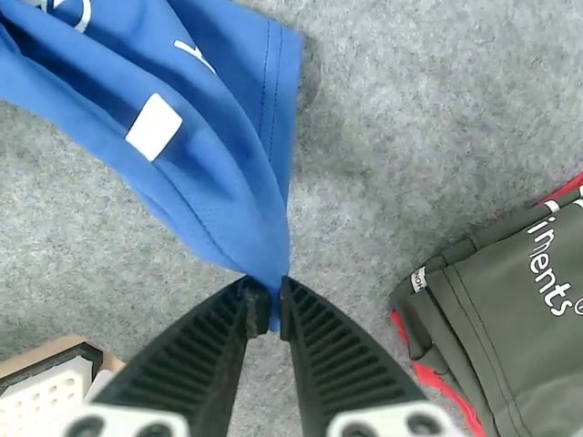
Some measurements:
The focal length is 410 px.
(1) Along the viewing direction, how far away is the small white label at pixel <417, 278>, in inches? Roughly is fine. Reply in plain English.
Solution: The distance between the lens and the small white label at pixel <417, 278> is 10 inches.
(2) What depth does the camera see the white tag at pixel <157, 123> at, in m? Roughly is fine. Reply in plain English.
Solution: The estimated depth of the white tag at pixel <157, 123> from the camera is 0.16 metres.
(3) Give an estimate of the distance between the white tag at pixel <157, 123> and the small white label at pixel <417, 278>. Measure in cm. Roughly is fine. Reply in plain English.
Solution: From the white tag at pixel <157, 123> to the small white label at pixel <417, 278> it is 17 centimetres.
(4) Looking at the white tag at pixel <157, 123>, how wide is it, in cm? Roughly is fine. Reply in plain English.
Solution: The white tag at pixel <157, 123> is approximately 2 centimetres in width.
